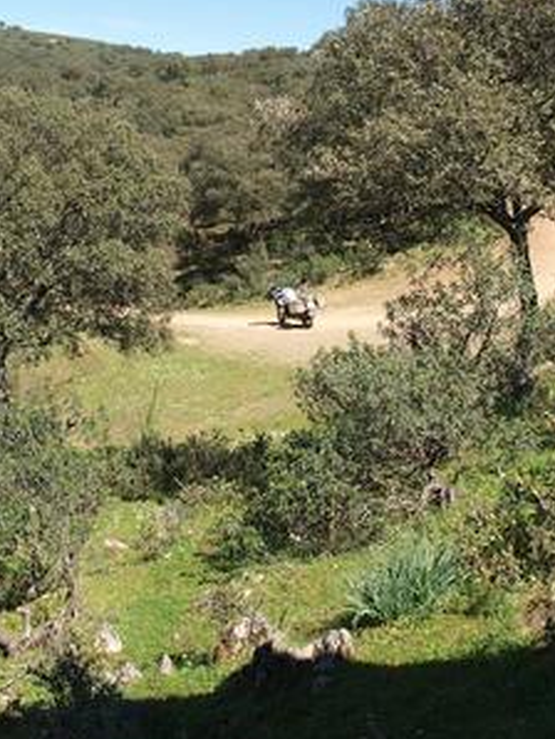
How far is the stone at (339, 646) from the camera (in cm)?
778.9
